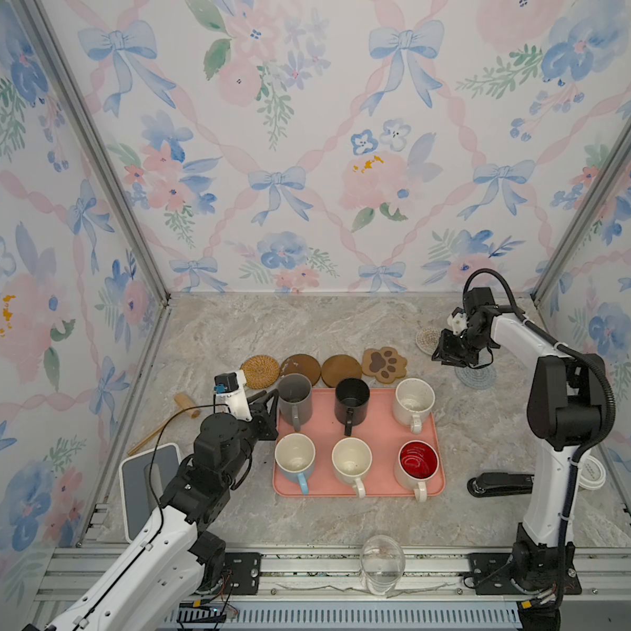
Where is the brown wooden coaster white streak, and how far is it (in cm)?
(303, 364), 105.8 cm
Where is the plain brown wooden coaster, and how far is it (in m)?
(335, 368), 1.050 m
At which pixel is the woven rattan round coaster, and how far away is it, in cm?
(260, 372), 104.2 cm
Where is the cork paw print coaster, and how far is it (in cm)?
(385, 364), 106.1 cm
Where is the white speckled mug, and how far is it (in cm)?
(415, 397), 95.0 cm
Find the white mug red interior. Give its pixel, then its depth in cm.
(418, 461), 87.4 cm
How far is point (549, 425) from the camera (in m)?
0.57
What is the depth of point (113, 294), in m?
1.00
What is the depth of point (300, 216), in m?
1.06
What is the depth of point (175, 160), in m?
0.93
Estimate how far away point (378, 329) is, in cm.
115.2
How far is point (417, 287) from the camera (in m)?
1.26
